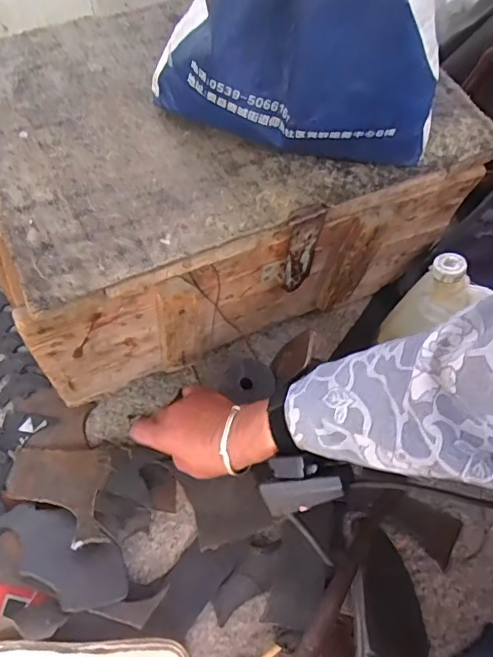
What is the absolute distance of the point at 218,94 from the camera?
0.415 metres

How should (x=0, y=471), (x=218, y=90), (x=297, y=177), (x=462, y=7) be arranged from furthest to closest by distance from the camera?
(x=462, y=7)
(x=0, y=471)
(x=297, y=177)
(x=218, y=90)

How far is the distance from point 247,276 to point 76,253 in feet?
0.557

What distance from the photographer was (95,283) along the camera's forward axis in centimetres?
37.6

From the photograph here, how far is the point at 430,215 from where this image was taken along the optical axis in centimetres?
56.0

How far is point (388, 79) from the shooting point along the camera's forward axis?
1.250 feet

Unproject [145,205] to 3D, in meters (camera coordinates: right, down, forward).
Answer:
(-0.086, -0.105, 0.421)

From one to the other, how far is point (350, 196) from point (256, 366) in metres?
0.190

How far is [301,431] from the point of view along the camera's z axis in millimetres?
378

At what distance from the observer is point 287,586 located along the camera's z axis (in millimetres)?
491

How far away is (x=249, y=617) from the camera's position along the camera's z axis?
1.575 feet

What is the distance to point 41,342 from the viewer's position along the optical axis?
42.0 centimetres

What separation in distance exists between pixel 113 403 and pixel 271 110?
0.354 meters

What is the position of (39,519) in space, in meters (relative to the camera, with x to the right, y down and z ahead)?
(-0.199, 0.182, 0.482)

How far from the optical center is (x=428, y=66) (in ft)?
1.239

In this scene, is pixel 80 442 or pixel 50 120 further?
pixel 80 442

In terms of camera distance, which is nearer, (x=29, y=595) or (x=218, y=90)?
(x=218, y=90)

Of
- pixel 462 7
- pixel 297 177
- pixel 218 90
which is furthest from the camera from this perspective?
pixel 462 7

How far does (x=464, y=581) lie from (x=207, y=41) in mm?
553

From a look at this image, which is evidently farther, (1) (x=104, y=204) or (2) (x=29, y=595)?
(2) (x=29, y=595)

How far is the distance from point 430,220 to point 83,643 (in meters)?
0.542

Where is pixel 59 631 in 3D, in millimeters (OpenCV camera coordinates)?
(-161, 259, 436)
